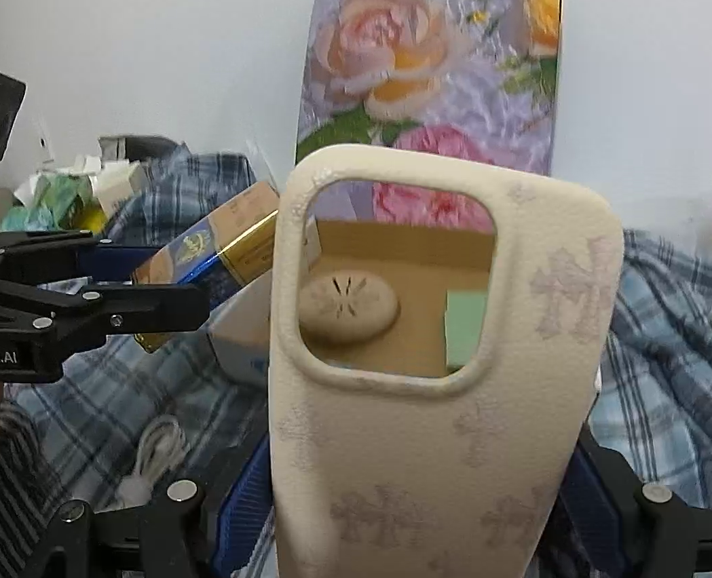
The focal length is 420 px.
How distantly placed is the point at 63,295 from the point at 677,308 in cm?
37.5

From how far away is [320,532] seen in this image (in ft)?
0.30

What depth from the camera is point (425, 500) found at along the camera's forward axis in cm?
8.6

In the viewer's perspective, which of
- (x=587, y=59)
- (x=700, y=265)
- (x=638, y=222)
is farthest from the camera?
(x=638, y=222)

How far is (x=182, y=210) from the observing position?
0.47 m

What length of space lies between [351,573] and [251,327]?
0.763ft

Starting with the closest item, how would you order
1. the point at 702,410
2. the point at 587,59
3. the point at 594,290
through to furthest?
1. the point at 594,290
2. the point at 702,410
3. the point at 587,59

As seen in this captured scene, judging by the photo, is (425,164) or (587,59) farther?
(587,59)

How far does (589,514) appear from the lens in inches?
2.73

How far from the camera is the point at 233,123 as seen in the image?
1.974 feet

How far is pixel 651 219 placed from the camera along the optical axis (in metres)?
0.44

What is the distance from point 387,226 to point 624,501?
1.100ft

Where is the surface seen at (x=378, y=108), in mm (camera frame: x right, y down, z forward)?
(21, -204, 440)

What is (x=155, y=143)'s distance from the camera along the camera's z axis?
61.5 cm

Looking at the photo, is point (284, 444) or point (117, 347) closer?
point (284, 444)

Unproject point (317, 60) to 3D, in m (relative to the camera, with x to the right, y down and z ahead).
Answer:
(-0.056, -0.280, 0.458)

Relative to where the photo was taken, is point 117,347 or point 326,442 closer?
point 326,442

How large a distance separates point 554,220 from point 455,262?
30.6 centimetres

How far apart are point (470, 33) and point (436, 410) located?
16.91 inches

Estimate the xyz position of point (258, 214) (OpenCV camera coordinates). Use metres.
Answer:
(-0.041, -0.031, 0.168)

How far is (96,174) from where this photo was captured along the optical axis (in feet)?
1.77

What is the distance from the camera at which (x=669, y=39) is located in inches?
12.67

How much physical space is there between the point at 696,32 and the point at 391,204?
44.6cm
